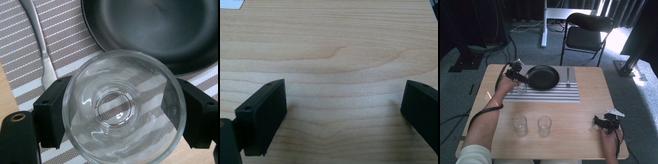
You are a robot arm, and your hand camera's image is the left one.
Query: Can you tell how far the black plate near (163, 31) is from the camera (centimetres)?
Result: ~20.7 cm
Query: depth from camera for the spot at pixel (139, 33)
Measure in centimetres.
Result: ~20.6 cm
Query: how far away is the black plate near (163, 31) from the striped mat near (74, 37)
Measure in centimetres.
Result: ~12.5 cm
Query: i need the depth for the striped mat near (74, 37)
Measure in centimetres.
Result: ~20.8 cm
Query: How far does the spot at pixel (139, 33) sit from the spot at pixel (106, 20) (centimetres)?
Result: ~4.9 cm
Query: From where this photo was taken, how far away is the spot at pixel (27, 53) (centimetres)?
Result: ~20.2 cm
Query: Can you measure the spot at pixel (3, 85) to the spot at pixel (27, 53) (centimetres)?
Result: ~5.3 cm
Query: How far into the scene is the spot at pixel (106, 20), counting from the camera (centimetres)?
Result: ~20.4 cm
